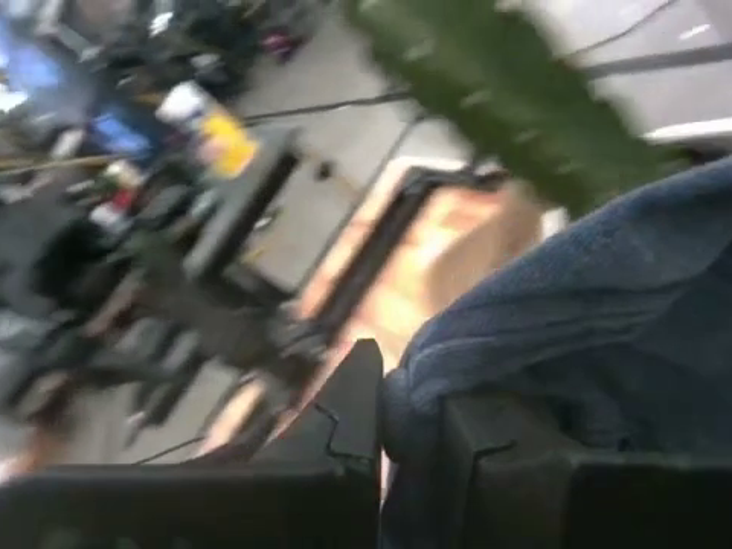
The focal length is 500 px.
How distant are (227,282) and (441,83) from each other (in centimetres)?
93.6

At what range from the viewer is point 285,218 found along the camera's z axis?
383.7cm

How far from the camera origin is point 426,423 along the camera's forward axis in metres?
0.082

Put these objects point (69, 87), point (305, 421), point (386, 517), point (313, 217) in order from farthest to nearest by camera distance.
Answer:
point (313, 217) > point (69, 87) > point (386, 517) > point (305, 421)

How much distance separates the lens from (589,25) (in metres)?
2.301

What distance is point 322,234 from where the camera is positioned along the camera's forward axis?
329.5cm

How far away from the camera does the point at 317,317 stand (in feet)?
2.618

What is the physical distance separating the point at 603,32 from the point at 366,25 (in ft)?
7.953

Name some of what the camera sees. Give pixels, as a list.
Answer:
- fabric [627, 307]

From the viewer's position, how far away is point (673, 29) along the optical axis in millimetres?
1846

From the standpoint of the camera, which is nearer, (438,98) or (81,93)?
(438,98)

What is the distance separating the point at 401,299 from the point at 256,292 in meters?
0.542

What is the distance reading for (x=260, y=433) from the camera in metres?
0.748

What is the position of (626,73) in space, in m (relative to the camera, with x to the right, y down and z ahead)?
(0.992, -0.766, 1.924)

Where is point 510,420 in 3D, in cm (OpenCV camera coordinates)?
(2.0, 2.0, 7.0)

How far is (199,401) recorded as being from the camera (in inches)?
40.51

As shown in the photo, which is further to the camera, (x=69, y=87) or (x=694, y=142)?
(x=69, y=87)

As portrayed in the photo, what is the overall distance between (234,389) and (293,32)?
627.9cm
